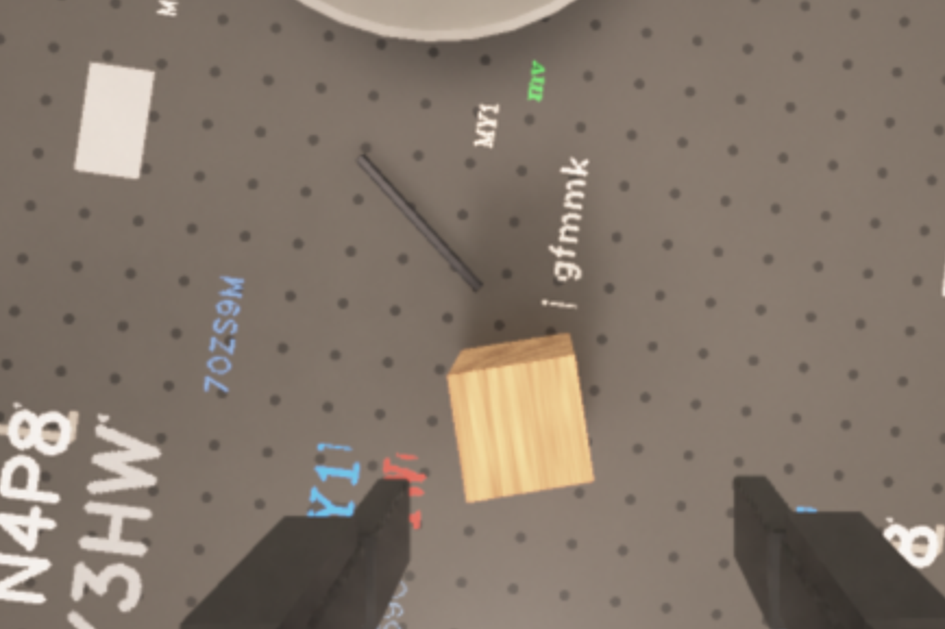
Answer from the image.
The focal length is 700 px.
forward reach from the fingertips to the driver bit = 8.0 centimetres
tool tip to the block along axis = 4.9 centimetres
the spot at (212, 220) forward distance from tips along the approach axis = 8.1 centimetres
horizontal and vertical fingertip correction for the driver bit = 5.2 centimetres left, then 6.5 centimetres up
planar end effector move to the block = 1.5 centimetres left, then 0.8 centimetres up
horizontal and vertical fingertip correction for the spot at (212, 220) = 12.2 centimetres left, then 6.6 centimetres up
